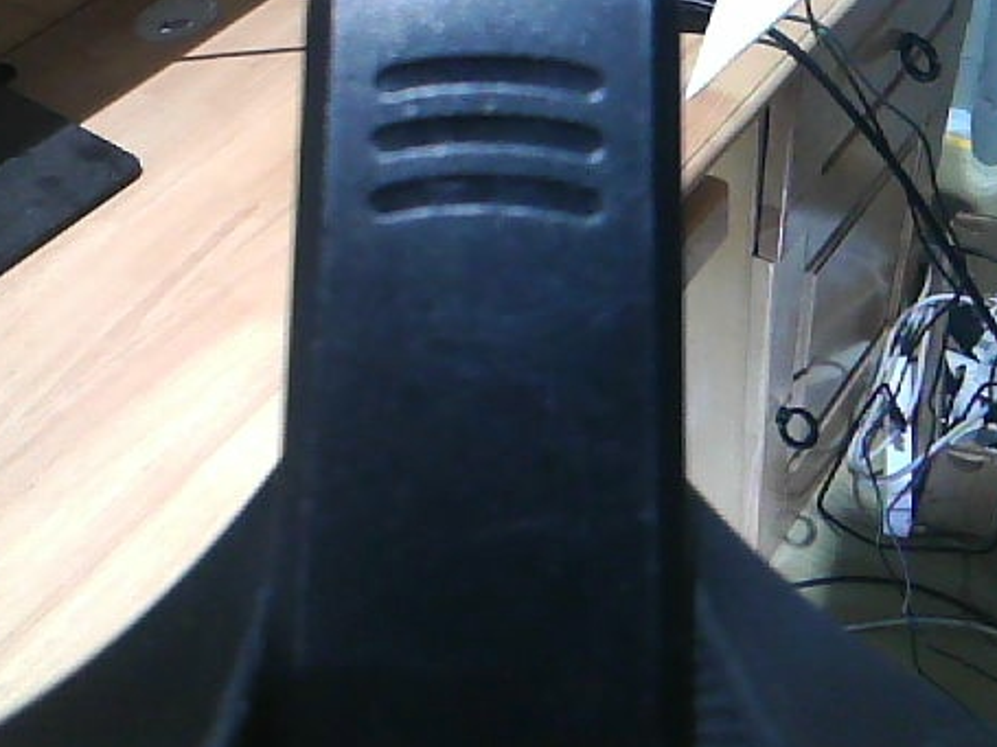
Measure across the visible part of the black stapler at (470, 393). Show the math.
Physical span ≈ 3.2 cm
Endpoints: (288, 393), (680, 393)
Span in the image = 680 − 288 = 392 px
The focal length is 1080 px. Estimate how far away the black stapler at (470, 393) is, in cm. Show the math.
Depth = focal length × physical span ÷ span in the image = 1080 × 3.2 ÷ 392 = 8.8 cm
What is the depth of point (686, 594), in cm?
8.1
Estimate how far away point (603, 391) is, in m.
0.086
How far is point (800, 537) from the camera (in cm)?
123.9
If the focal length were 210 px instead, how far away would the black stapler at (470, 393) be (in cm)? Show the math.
Depth = focal length × physical span ÷ span in the image = 210 × 3.2 ÷ 392 = 1.7 cm
